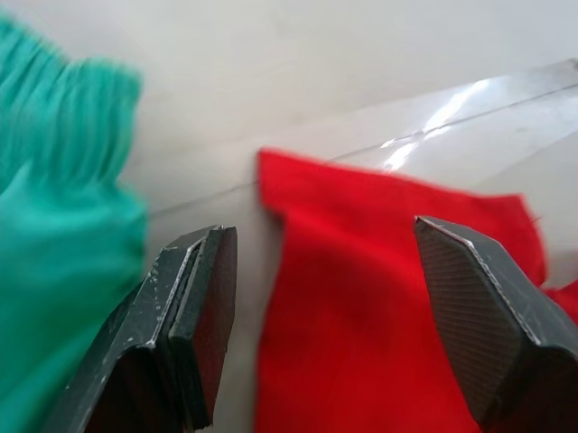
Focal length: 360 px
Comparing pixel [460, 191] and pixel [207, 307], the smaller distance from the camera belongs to pixel [207, 307].
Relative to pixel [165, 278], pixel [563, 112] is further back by 15.0 centimeters.
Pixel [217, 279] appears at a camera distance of 7.1 centimeters.
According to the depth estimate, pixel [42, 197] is 7.5 centimeters from the camera.
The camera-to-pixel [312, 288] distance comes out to 9.9 centimeters.
